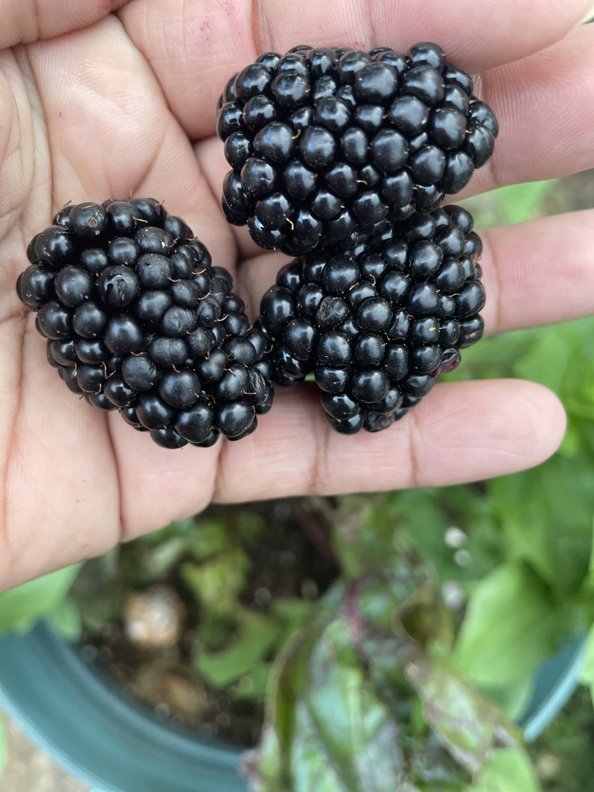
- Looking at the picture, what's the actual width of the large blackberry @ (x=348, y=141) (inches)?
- About 1.1 inches
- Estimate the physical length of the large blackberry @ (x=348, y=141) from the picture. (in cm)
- About 4.1 centimeters
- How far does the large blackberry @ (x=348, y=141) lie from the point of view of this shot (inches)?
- About 5.7 inches
